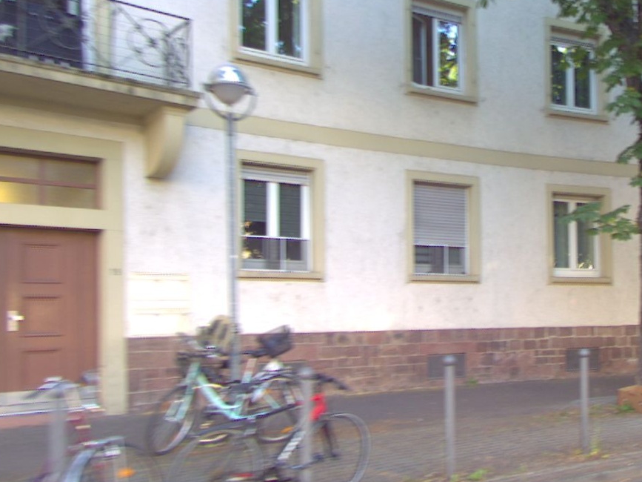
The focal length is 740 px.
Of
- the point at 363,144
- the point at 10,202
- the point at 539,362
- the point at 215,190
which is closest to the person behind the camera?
the point at 10,202

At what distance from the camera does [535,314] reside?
42.5 feet

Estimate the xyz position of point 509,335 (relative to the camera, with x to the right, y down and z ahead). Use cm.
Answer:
(334, 160, 1267)

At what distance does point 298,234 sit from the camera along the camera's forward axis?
11.4 m

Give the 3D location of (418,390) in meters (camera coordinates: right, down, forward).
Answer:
(1.54, 2.25, 11.30)

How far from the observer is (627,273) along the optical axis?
13643mm

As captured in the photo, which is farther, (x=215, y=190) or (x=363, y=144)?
(x=363, y=144)

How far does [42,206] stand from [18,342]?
5.29 feet

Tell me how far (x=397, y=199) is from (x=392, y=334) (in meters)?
2.11

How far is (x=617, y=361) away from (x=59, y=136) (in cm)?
1023

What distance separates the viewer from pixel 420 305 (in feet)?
39.6

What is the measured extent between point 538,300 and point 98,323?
7530 mm

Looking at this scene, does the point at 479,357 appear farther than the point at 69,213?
Yes

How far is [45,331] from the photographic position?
9503mm

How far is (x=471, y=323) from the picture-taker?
1245 cm

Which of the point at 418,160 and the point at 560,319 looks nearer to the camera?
the point at 418,160

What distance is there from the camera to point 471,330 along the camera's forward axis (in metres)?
12.4

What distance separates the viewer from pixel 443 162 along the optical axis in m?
12.4

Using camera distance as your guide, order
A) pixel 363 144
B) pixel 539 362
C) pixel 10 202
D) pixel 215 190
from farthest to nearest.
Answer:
pixel 539 362
pixel 363 144
pixel 215 190
pixel 10 202

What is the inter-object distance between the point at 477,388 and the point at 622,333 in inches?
146

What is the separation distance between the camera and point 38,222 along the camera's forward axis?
935 centimetres

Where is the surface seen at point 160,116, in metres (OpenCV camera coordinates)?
(-2.00, -1.50, 9.73)

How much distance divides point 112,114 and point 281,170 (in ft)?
8.41
